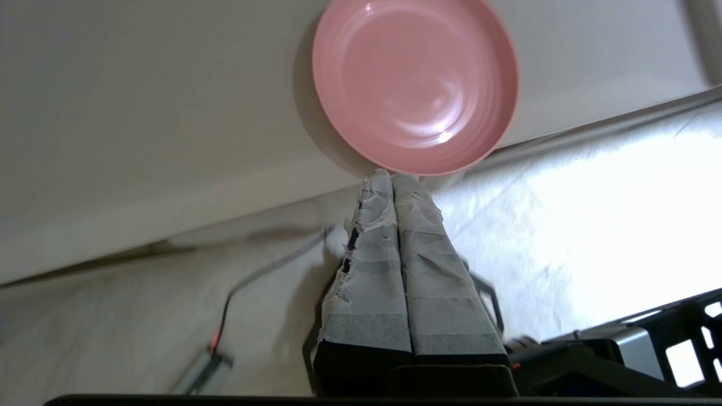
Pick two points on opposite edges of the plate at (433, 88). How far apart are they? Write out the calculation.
Actual span ≈ 20.1 cm
Endpoints: (315, 88), (519, 88)
Span in pixels = 519 - 315 = 204 px
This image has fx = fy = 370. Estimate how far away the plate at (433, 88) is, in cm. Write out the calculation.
Depth = focal length * actual span / span in pixels = 370 * 20.1 / 204 = 36.5 cm
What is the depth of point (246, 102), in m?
0.33
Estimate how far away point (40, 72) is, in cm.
29.9
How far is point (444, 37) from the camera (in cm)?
38.2
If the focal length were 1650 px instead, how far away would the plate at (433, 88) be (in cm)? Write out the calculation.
Depth = focal length * actual span / span in pixels = 1650 * 20.1 / 204 = 162.6 cm
